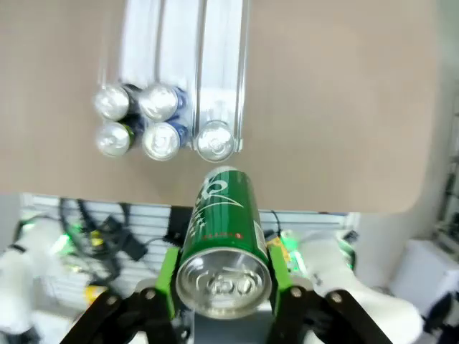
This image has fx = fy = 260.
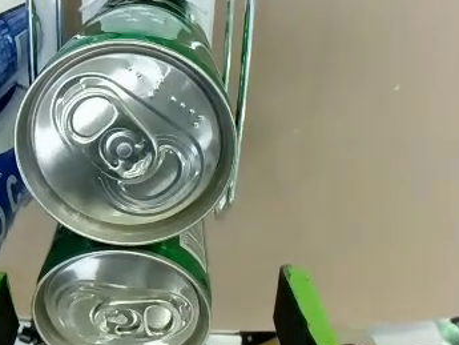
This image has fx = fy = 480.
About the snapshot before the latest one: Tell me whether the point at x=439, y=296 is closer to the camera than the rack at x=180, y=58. No.
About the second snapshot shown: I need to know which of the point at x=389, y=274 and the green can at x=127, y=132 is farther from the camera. The point at x=389, y=274.
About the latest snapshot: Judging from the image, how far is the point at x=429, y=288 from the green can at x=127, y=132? Around 12.2 in.
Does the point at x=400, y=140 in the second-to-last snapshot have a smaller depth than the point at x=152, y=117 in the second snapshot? No.
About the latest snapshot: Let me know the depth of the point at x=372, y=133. Around 10.8 in.
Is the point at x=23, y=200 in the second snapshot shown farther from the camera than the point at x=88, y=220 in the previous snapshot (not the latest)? No.
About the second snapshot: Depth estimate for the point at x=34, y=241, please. Around 11.2 in.
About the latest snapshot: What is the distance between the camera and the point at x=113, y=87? Around 3.9 in.
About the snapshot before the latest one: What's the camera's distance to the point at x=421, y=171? Around 20.5 in.
